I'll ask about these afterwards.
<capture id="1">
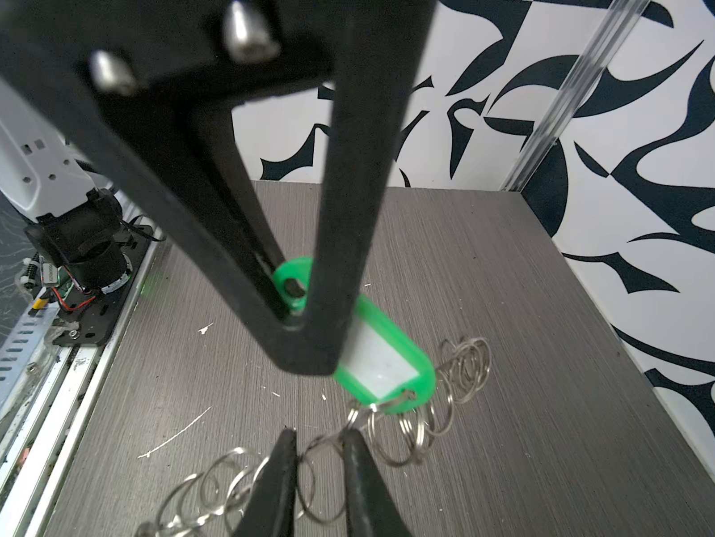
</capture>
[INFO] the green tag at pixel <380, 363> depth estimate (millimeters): 75
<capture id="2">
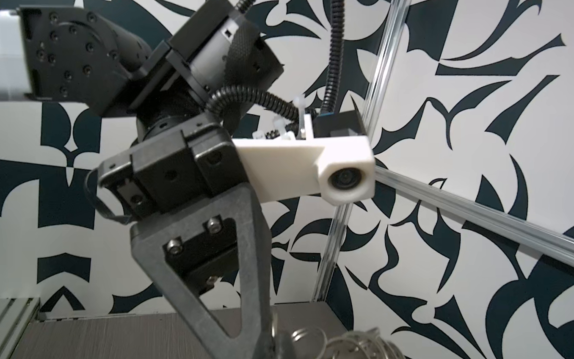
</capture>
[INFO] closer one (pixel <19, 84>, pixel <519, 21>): pixel <19, 84>
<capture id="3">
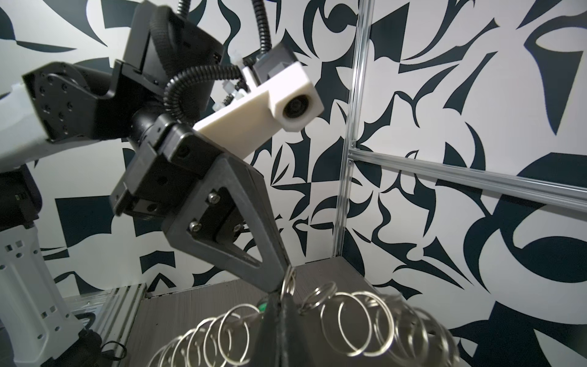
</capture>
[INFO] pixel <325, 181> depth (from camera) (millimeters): 815
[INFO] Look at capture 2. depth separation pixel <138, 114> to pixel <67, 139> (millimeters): 330
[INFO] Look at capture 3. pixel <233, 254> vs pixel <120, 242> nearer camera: pixel <233, 254>
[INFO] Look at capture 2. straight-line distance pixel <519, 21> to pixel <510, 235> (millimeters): 349
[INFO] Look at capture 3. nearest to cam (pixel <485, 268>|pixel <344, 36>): pixel <485, 268>
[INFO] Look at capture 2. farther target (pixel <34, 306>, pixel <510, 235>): pixel <34, 306>
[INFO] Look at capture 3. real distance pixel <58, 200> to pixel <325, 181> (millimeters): 816
